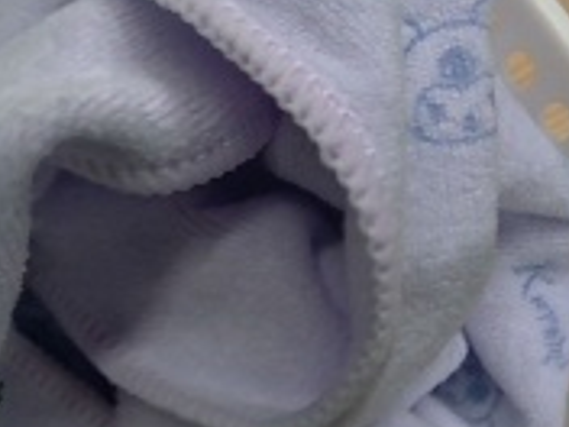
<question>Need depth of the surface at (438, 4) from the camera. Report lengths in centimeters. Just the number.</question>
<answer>10.3</answer>
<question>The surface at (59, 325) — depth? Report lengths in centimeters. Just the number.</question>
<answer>13.6</answer>
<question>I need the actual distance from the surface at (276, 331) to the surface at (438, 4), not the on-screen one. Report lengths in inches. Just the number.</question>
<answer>2.2</answer>
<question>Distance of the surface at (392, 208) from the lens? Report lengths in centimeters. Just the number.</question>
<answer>8.4</answer>
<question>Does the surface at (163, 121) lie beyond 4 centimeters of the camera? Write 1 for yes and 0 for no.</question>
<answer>1</answer>
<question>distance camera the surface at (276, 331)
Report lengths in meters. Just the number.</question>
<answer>0.114</answer>
